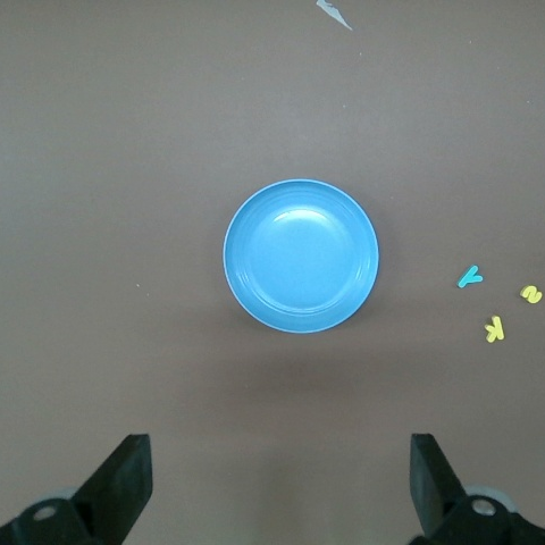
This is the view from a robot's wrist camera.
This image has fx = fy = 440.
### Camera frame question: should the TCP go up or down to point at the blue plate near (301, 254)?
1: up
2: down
1: up

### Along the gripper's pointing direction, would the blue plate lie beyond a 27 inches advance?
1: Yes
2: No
2: No

